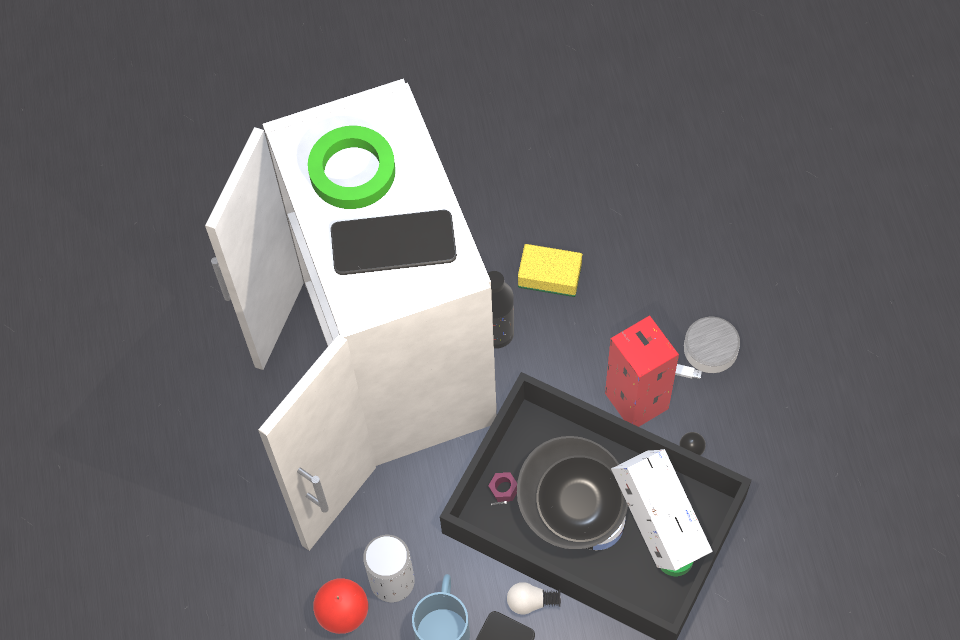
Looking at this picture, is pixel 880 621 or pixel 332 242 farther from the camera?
pixel 880 621

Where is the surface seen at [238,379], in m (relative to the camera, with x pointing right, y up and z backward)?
(-0.378, -0.093, -2.676)

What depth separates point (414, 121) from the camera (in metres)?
2.328

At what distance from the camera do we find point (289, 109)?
2.891 m

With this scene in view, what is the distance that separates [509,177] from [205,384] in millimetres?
604

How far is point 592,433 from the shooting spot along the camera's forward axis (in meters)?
2.618

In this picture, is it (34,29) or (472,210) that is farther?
(34,29)

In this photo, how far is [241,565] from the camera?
254.3 cm

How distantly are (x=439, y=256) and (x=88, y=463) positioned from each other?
29.12 inches

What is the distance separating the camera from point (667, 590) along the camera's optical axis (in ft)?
8.224

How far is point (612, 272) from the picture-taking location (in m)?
2.741

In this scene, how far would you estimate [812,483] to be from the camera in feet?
8.453

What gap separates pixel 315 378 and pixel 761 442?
783 millimetres

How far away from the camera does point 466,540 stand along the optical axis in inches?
99.41

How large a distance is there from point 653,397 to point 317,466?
20.63 inches

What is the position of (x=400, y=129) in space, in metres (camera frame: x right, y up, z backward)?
(-0.108, 0.259, -2.323)

